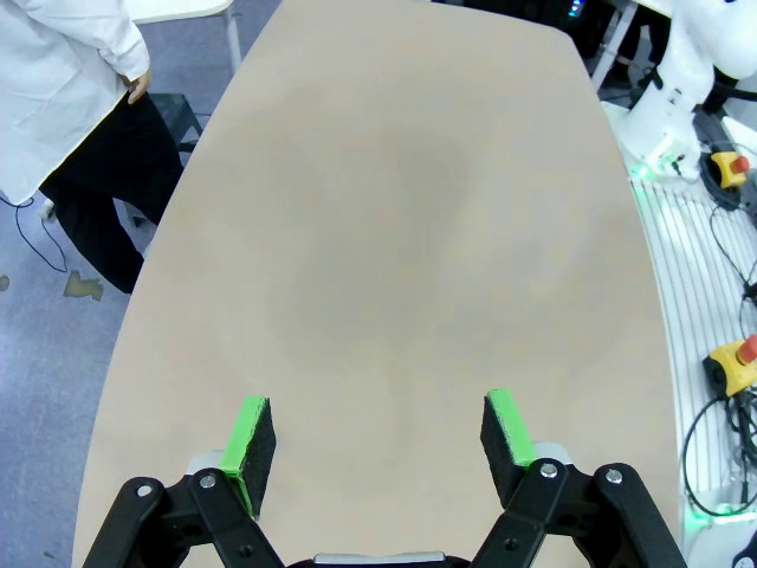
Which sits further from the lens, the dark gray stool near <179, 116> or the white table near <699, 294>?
dark gray stool

